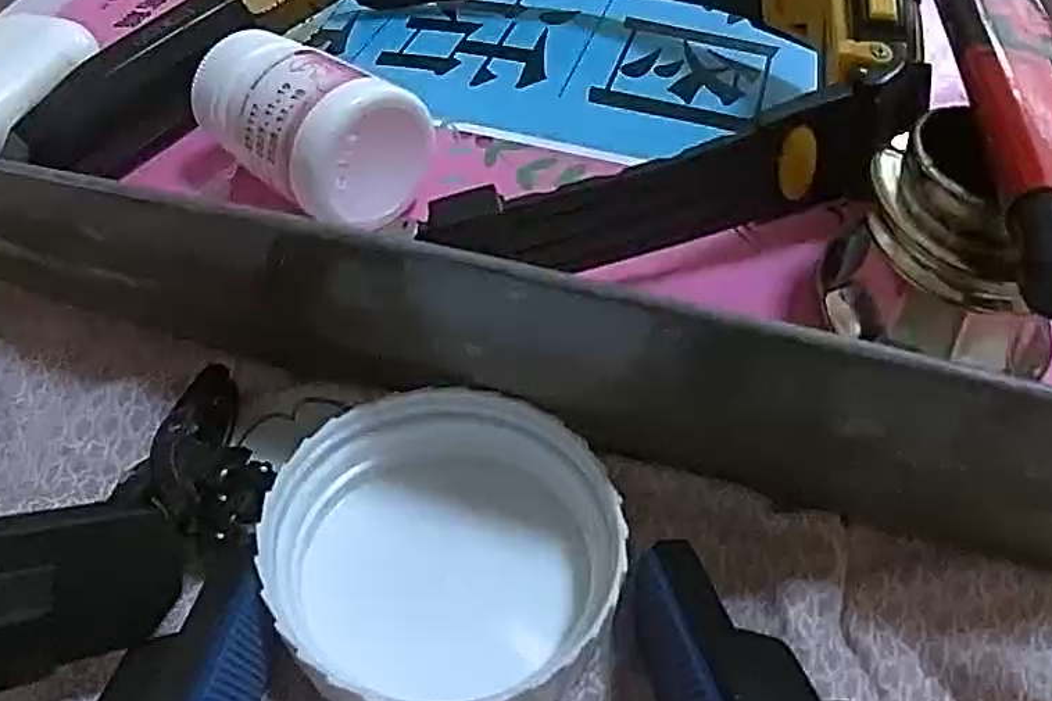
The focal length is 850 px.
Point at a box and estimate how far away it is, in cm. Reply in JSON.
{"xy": [915, 446], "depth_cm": 9.8}
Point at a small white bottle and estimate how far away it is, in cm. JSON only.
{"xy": [336, 138], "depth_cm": 13.1}
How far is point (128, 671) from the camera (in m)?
0.087
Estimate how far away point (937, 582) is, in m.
0.108
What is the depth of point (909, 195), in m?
0.108
